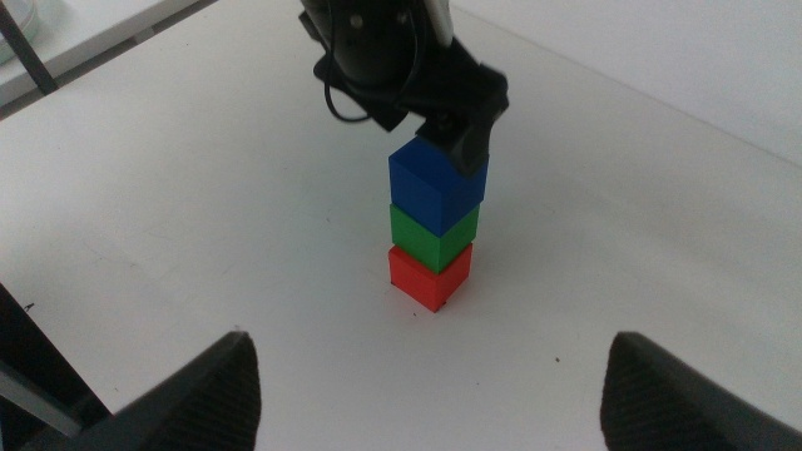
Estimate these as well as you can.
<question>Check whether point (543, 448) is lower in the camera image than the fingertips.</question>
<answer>Yes.</answer>
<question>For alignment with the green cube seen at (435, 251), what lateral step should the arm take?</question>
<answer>Estimate: 19 mm to the right.</answer>
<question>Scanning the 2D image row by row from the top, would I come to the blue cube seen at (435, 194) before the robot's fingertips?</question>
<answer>Yes.</answer>
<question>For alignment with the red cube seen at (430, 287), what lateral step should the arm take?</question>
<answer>Estimate: 18 mm to the right.</answer>
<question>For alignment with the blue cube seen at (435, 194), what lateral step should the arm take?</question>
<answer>Estimate: 16 mm to the right.</answer>
